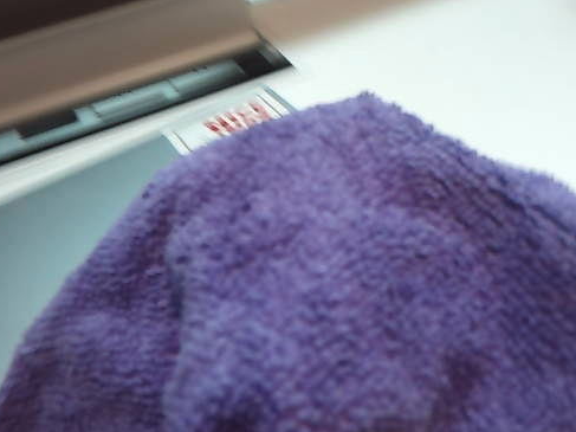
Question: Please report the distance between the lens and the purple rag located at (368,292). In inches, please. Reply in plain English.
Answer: Along the camera's viewing axis, the purple rag located at (368,292) is 3.7 inches out.

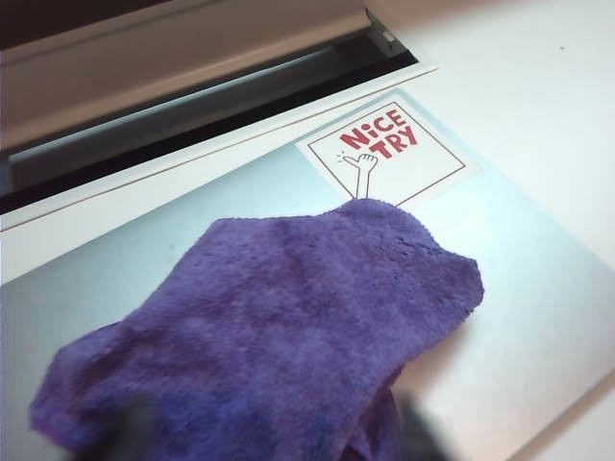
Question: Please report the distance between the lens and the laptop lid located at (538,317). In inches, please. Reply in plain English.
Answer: Along the camera's viewing axis, the laptop lid located at (538,317) is 9.5 inches out.

